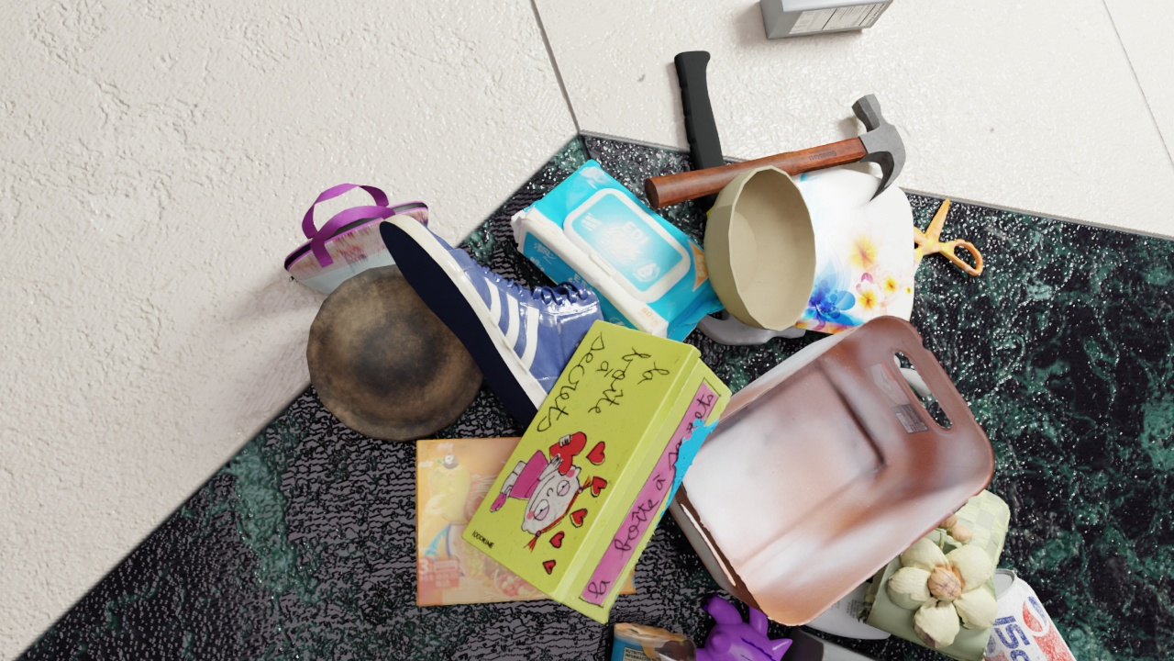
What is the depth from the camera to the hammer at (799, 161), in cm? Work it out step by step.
Opposite edges: (651, 207), (885, 119)
Real size parallel to the image plane ≈ 25.4 cm
Size in pixels = √((885 - 651)² + (207 - 119)²) = 250 px
Focal length ≈ 840 px
Distance = focal length × real size / size in pixels = 840 × 25.4 / 250 = 85.3 cm
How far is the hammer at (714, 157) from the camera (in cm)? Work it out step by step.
Opposite edges: (675, 56), (771, 339)
Real size parallel to the image plane ≈ 31.4 cm
Size in pixels = √((771 - 675)² + (339 - 56)²) = 299 px
Distance = focal length × real size / size in pixels = 840 × 31.4 / 299 = 88.2 cm
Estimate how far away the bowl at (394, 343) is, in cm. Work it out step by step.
Opposite edges: (327, 295), (441, 429)
Real size parallel to the image plane ≈ 16.5 cm
Size in pixels = √((441 - 327)² + (429 - 295)²) = 176 px
Distance = focal length × real size / size in pixels = 840 × 16.5 / 176 = 78.8 cm
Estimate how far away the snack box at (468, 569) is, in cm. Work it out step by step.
Opposite edges: (480, 438), (480, 603)
Real size parallel to the image plane ≈ 15.3 cm
Size in pixels = 603 - 438 = 165 px
Distance = focal length × real size / size in pixels = 840 × 15.3 / 165 = 77.9 cm
